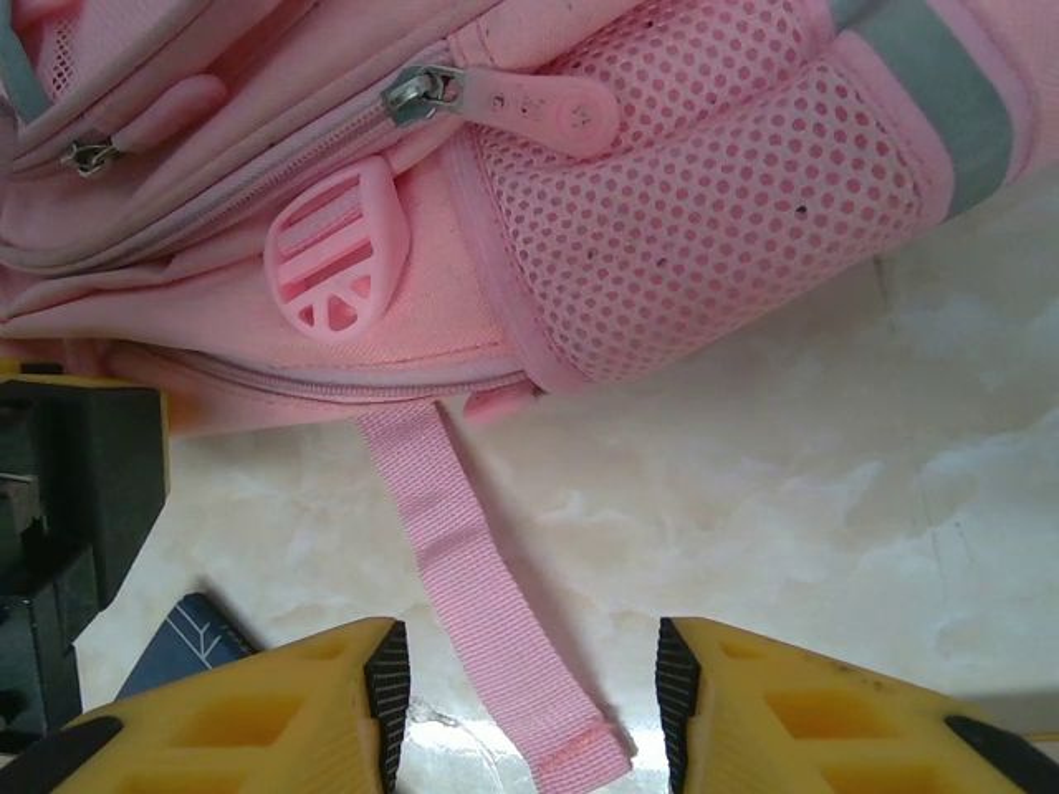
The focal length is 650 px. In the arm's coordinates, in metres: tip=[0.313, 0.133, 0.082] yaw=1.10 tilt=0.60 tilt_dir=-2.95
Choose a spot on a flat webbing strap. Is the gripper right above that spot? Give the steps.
Flat webbing strap: at (465, 564)
Where the gripper would land: (647, 549)
Error right in the picture: about -0.049 m
Error up in the picture: about -0.007 m
Picture right, in the arm's axes = (cos(yaw), sin(yaw)) = (cos(1.10), sin(1.10)) = (0.454, 0.891)
Picture up, in the arm's axes = (-sin(yaw), cos(yaw)) = (-0.891, 0.454)
Move = error right * picture right + error up * picture up = -0.049 * (0.454, 0.891) + (-0.007) * (-0.891, 0.454) = (-0.016, -0.047) m
New position = tip + move = (0.313, 0.133) + (-0.016, -0.047) = (0.297, 0.086) m
Length of the move = sqrt((-0.016)^2 + (-0.047)^2) = 0.050 m
Lined up (within 0.02 m)? 0.050 >= 0.02, so no
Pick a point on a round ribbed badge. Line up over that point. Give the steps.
Round ribbed badge: at (335, 252)
Where the gripper would land: (647, 549)
Error right in the picture: about -0.052 m
Error up in the picture: about 0.068 m
Picture right, in the arm's axes = (cos(yaw), sin(yaw)) = (cos(1.10), sin(1.10)) = (0.454, 0.891)
Picture up, in the arm's axes = (-sin(yaw), cos(yaw)) = (-0.891, 0.454)
Move = error right * picture right + error up * picture up = -0.052 * (0.454, 0.891) + 0.068 * (-0.891, 0.454) = (-0.084, -0.015) m
New position = tip + move = (0.313, 0.133) + (-0.084, -0.015) = (0.229, 0.118) m
Length of the move = sqrt((-0.084)^2 + (-0.015)^2) = 0.085 m
Lined up before the move (within 0.02 m)? 0.085 >= 0.02, so no
